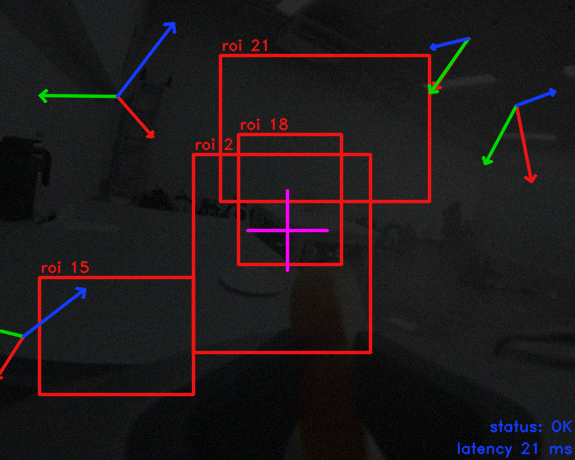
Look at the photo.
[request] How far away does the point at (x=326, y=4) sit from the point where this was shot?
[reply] 10.4 ft.
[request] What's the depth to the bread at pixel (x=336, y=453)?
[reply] 0.3 ft.
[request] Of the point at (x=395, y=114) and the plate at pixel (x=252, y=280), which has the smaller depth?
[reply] The plate at pixel (x=252, y=280).
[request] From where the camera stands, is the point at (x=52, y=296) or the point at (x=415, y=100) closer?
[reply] The point at (x=52, y=296).
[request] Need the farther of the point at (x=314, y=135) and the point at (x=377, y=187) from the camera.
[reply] The point at (x=377, y=187).
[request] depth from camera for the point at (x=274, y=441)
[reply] 0.3 ft.
